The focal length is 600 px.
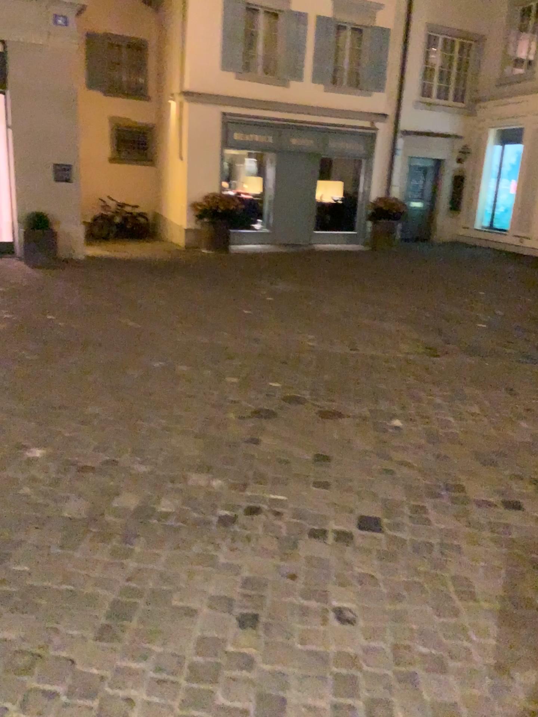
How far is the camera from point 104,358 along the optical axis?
4551 millimetres

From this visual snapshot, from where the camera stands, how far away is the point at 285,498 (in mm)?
2758

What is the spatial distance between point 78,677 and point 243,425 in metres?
1.91

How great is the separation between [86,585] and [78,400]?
1788mm

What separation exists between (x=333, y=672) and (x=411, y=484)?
130cm

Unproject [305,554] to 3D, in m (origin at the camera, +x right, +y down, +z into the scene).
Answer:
(0.15, 0.81, 2.37)

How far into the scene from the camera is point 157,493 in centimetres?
275

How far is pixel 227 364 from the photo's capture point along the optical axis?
182 inches

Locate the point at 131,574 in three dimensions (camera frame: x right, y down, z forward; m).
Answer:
(-0.50, 0.82, 2.18)

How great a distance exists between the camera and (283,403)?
3871 mm

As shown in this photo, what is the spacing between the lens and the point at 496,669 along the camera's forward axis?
1.83 metres

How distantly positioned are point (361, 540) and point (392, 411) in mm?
1461

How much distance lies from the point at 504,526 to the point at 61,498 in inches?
77.6

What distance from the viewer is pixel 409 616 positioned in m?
2.04

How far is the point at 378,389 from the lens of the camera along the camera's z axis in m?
4.22

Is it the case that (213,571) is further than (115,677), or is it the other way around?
(213,571)

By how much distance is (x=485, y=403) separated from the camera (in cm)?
405

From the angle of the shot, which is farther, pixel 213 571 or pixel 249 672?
pixel 213 571

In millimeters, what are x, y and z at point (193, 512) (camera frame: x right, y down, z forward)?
(-326, 709, 2611)

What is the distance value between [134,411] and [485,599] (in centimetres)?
223
